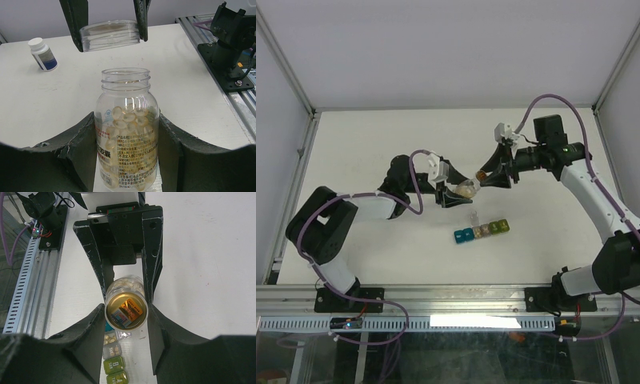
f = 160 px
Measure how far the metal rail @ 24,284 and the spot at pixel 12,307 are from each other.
Roughly 7.2 cm.

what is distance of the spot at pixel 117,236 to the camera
Roughly 19.6 cm.

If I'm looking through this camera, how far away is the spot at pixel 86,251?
Roughly 19.3 cm.

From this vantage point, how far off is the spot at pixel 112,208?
Roughly 17.5 cm.

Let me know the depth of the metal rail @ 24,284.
Roughly 45.1 cm.

